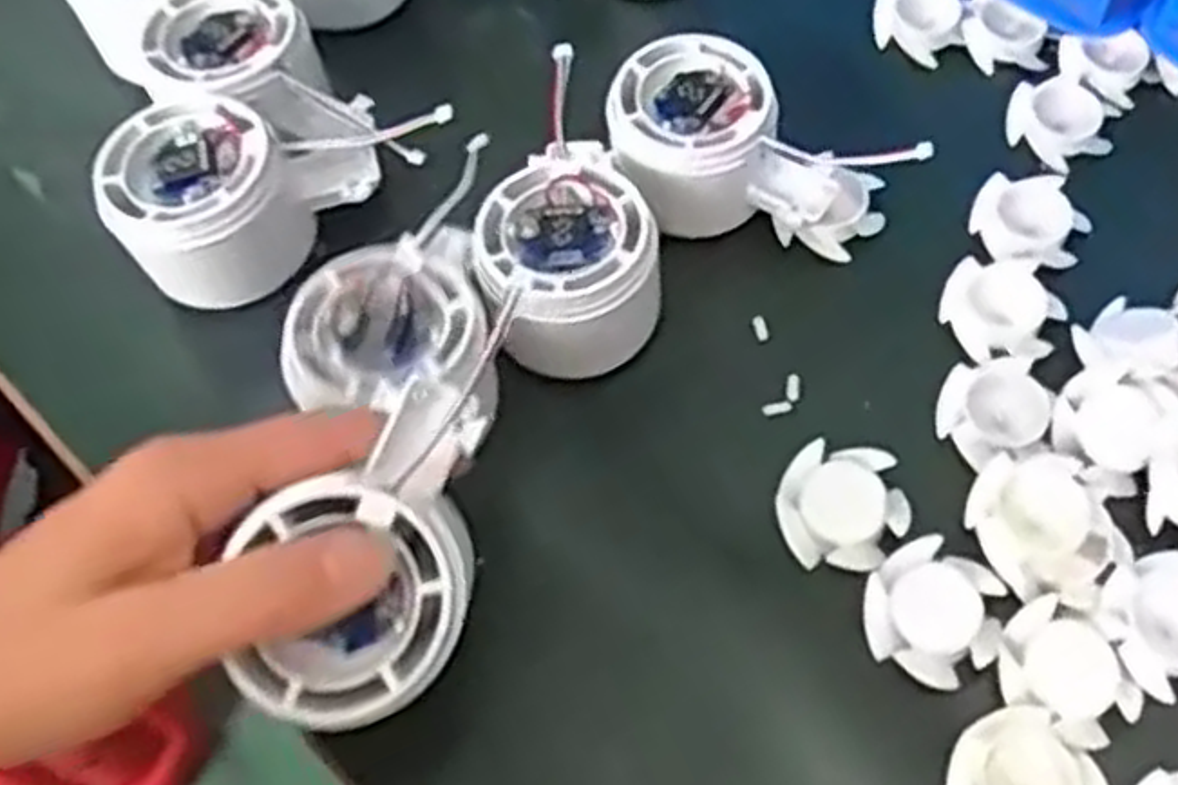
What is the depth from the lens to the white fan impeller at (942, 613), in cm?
36.0
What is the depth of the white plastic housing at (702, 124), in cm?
43.5
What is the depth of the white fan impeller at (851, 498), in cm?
37.8
